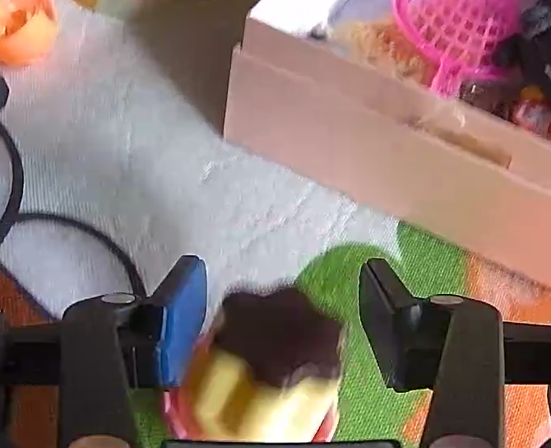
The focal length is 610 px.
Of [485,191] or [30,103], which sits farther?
[30,103]

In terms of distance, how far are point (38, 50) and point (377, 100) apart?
0.581ft

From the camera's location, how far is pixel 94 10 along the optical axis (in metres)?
0.327

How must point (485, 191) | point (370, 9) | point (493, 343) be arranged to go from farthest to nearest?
point (370, 9)
point (485, 191)
point (493, 343)

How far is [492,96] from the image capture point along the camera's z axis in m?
0.303

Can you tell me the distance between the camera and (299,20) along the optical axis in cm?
28.6

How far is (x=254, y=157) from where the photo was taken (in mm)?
275

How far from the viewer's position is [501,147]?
21.3cm

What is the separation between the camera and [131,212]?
24.8 cm

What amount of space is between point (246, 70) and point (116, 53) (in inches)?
3.94

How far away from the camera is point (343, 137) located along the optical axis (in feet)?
0.798

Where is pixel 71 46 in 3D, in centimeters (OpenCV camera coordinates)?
(-10.9, -9.2, 30.5)

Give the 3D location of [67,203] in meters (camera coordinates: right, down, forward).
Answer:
(-0.086, -0.007, 0.245)

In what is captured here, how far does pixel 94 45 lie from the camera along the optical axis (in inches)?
12.10

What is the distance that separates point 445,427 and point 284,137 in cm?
20.3

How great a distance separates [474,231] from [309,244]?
0.069m

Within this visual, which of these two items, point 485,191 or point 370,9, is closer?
point 485,191

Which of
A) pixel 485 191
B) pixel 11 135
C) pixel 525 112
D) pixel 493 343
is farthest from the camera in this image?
pixel 525 112

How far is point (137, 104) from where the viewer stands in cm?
28.6

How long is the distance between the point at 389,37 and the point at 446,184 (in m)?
0.115

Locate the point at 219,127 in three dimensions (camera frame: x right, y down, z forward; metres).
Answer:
(-0.026, -0.045, 0.283)
